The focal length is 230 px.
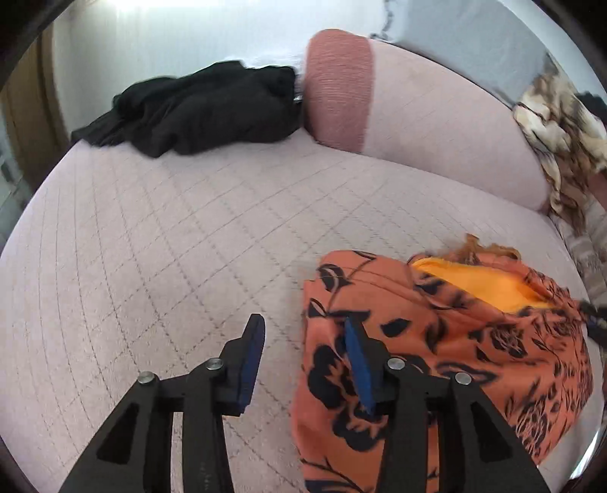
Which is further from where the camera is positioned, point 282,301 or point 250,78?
point 250,78

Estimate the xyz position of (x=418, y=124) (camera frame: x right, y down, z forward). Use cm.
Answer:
(20.9, -24.6, 33.1)

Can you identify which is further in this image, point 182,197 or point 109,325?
point 182,197

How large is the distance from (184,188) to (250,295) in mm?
149

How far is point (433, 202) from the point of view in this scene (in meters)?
0.295

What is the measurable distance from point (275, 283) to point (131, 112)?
0.422 meters

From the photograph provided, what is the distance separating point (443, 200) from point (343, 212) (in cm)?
19.1

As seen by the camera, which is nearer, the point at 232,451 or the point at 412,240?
the point at 232,451

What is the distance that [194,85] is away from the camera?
0.796 ft

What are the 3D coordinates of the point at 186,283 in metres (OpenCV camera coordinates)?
(-0.092, 0.019, 0.167)

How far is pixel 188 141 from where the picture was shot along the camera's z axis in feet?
0.843

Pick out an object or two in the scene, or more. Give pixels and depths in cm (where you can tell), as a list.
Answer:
- patterned cloth (562,140)
- orange garment (436,341)
- grey pillow (455,42)
- pink quilted bed (152,247): 18.0 cm
- pink bolster (338,87): 31.5 cm
- black garment (197,110): 23.4 cm

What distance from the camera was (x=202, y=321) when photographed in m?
0.152

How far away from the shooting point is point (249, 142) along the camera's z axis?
0.993 ft

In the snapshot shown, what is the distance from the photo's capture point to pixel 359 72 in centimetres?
29.4

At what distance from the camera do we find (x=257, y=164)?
0.266 meters

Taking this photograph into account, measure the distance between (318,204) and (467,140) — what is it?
14.83 inches

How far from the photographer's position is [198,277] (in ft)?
0.566
